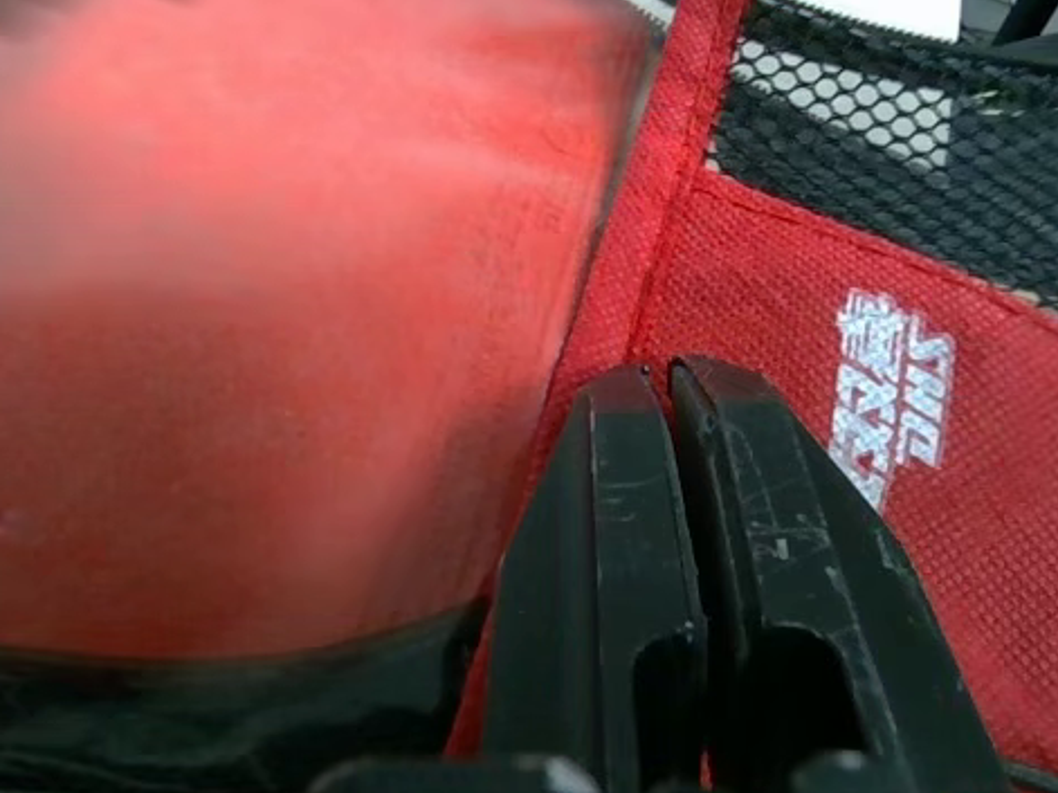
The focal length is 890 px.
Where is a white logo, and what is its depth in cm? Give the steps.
Pixel: (895, 398)
Endpoints: (834, 395), (946, 401)
Apparent size = √((946 - 834)² + (401 - 395)²) = 112 px
Physical size ≈ 1.5 cm
Distance from the camera = focal length · physical size / apparent size = 890 · 1.5 / 112 = 11.9 cm
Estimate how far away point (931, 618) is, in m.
0.063
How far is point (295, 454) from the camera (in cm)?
9.9
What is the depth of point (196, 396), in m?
0.101
